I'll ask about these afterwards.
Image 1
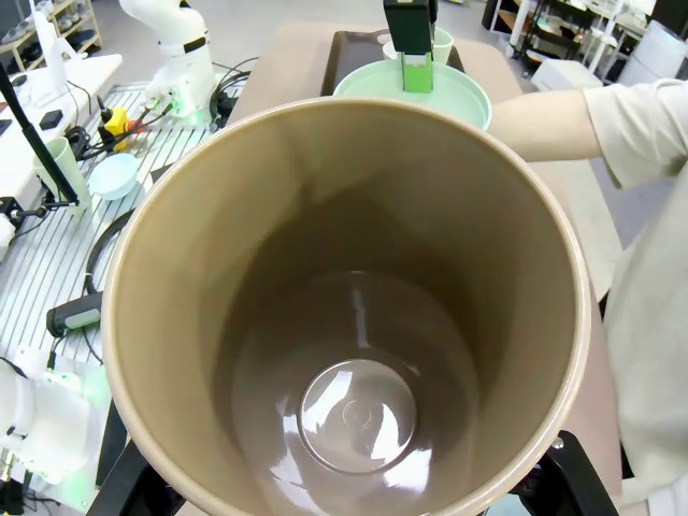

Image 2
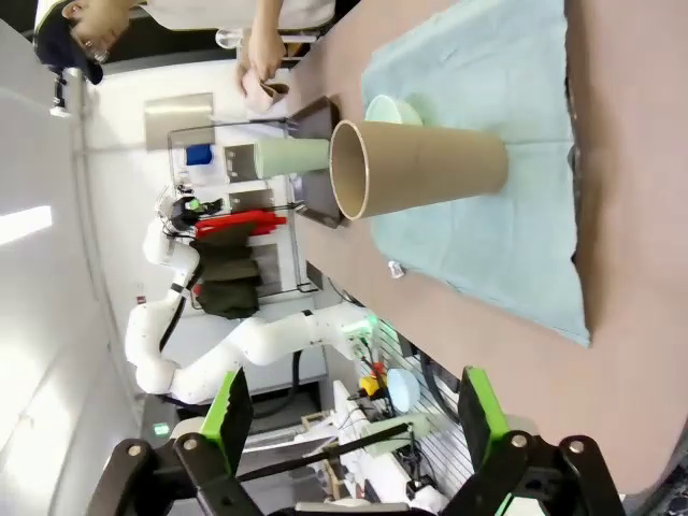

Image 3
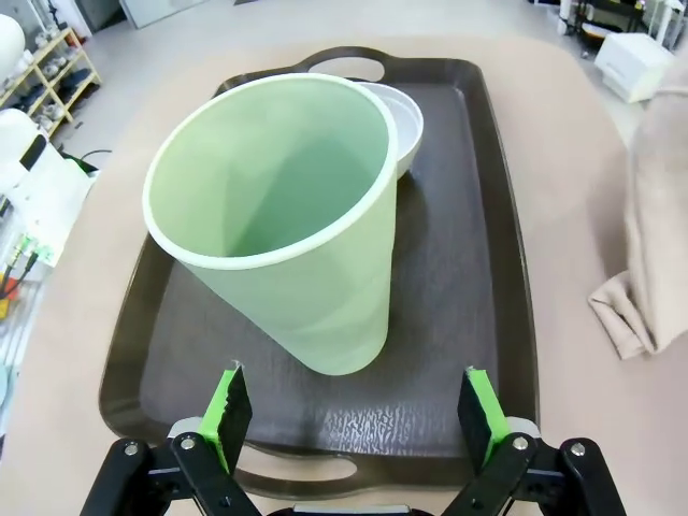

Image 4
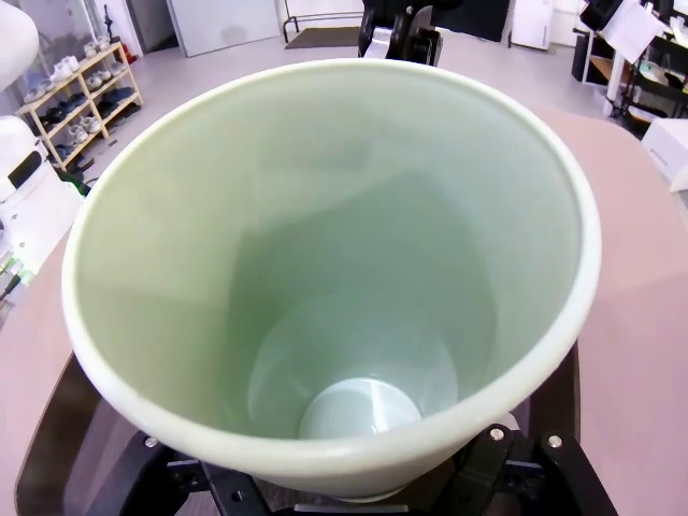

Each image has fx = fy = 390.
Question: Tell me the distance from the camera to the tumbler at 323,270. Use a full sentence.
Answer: The tumbler at 323,270 appears at a camera distance of 14.4 cm.

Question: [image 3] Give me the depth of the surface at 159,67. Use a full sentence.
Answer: By my estimate, the surface at 159,67 is 233.0 cm from the camera.

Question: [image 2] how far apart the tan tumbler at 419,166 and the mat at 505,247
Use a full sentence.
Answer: A straight line from the tan tumbler at 419,166 to the mat at 505,247 would be 13.6 cm long.

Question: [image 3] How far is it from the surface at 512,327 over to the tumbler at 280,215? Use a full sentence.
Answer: Between the surface at 512,327 and the tumbler at 280,215, the distance is 15.6 cm.

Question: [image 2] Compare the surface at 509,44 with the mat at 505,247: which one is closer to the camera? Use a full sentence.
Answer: In the comparison between the surface at 509,44 and the mat at 505,247, the closer to the camera is the surface at 509,44.

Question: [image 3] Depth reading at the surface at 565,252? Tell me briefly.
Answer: The surface at 565,252 is at a depth of 25.7 cm.

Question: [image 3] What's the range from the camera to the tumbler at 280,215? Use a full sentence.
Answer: Looking through the camera, the tumbler at 280,215 is about 15.7 cm away.

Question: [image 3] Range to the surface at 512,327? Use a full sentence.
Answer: The surface at 512,327 appears at a camera distance of 22.4 cm.

